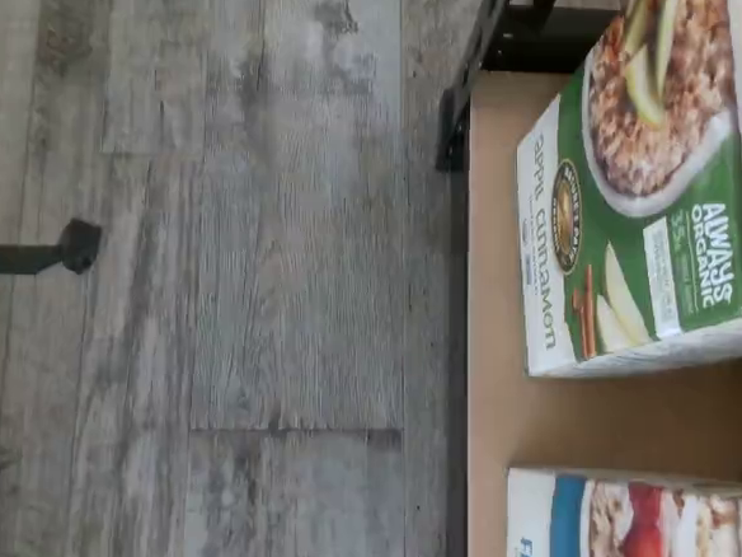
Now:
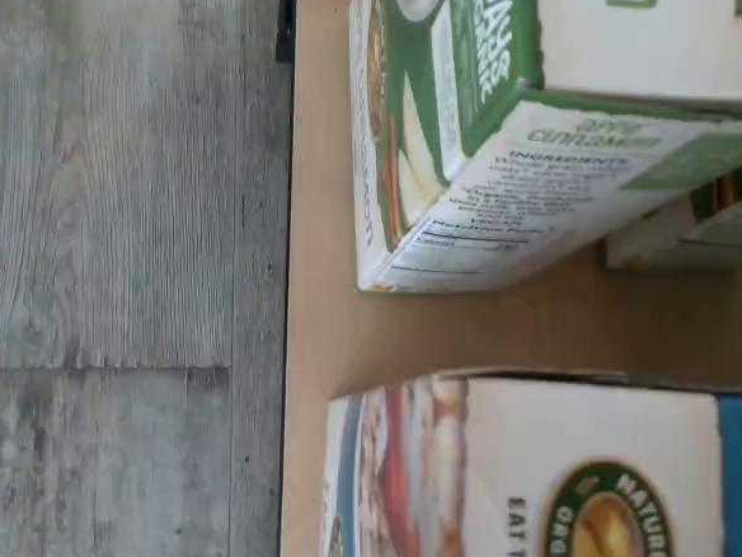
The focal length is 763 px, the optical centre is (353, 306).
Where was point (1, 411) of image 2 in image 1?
[221, 465]
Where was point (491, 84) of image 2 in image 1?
[713, 298]
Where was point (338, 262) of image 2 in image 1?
[509, 352]
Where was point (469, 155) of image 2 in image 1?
[685, 331]
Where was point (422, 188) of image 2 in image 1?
[628, 333]
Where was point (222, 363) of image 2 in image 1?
[396, 425]
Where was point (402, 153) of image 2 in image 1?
[602, 298]
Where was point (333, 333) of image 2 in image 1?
[507, 411]
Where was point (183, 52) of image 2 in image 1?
[358, 165]
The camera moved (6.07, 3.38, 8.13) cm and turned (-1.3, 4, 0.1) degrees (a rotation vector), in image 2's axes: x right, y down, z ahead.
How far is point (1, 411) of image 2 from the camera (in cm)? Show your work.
Match in image 1: (221, 465)
Lens distortion: small
Without the rotation = (221, 465) rotated by (1.3, -4, -0.1) degrees = (166, 449)
Parallax in x = 166 - 1 = 165 px
Pixels from centre = 166 - 353 = -187 px
Depth = (focal length × move right - pixels from centre × move ahead) / parallax = (763 × 6.07 - (-187) × 8.13) / 165 = (4631.41 - (-1520.31)) / 165 = 6151.72 / 165 = 37.3 cm
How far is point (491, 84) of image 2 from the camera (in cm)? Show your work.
Match in image 1: (713, 298)
Lens distortion: small
Without the rotation = (713, 298) rotated by (1.3, -4, -0.1) degrees = (650, 281)
Parallax in y = 281 - 84 = 197 px
Pixels from centre = 281 - 306 = -25 px
Depth = (focal length × move down - pixels from centre × move ahead) / parallax = (763 × 3.38 - (-25) × 8.13) / 197 = (2578.94 - (-203.25)) / 197 = 2782.19 / 197 = 14.1 cm
